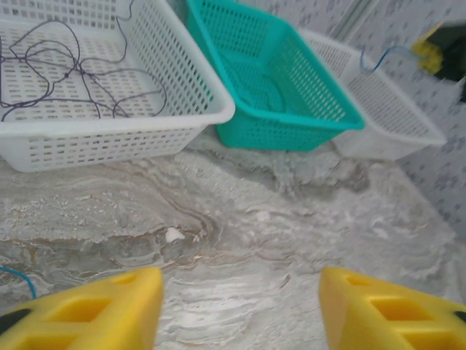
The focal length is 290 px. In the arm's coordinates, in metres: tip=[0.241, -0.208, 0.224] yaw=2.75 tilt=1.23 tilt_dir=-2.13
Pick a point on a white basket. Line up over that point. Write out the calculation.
White basket: at (54, 134)
Going straight down, the gripper lands: below the image
Error right in the image ≈ -0.112 m
Error up in the image ≈ 0.135 m
Image right, in the arm's axes = (cos(yaw), sin(yaw)) = (cos(2.75), sin(2.75)) = (-0.924, 0.382)
Image up, in the arm's axes = (-sin(yaw), cos(yaw)) = (-0.382, -0.924)
Move = error right × image right + error up × image up = -0.112 × (-0.924, 0.382) + 0.135 × (-0.382, -0.924) = (0.052, -0.168) m
Target = tip + move = (0.241, -0.208) + (0.052, -0.168) = (0.293, -0.376) m
Distance to move = √(0.052² + (-0.168)²) = 0.176 m
Lined up already (within 0.02 m)? 0.176 ≥ 0.02, so no
